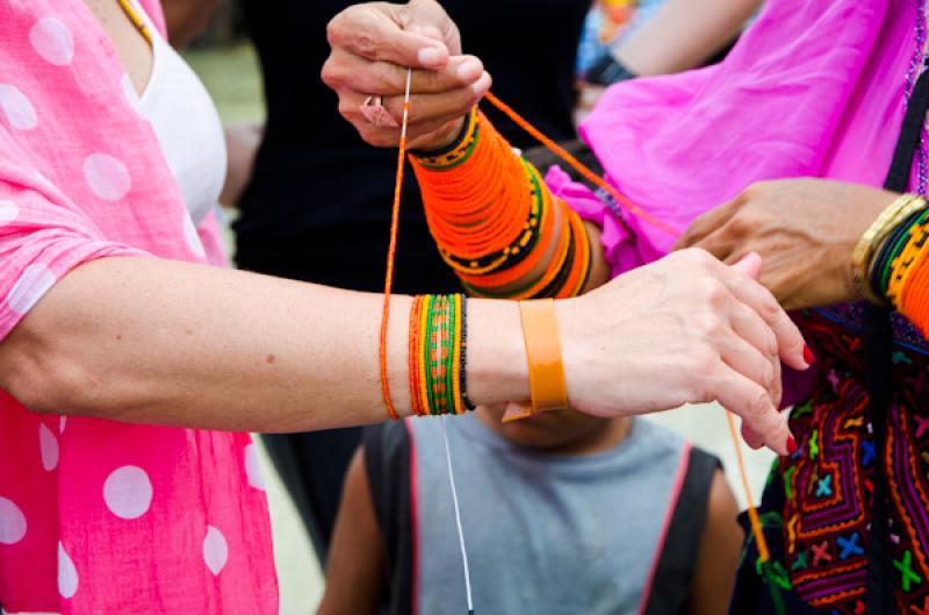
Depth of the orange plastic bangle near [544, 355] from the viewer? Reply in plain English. The camera is 85.8 cm from the orange plastic bangle near [544, 355].
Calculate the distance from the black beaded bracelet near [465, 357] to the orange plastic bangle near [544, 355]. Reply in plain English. About 4.2 cm.
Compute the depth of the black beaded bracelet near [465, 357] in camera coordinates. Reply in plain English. 85.6 cm.
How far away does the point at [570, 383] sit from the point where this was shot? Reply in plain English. I'd estimate 86.1 cm.
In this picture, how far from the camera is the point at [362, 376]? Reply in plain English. 85.1 cm, roughly.
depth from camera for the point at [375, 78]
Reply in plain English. Close to 95.3 cm.
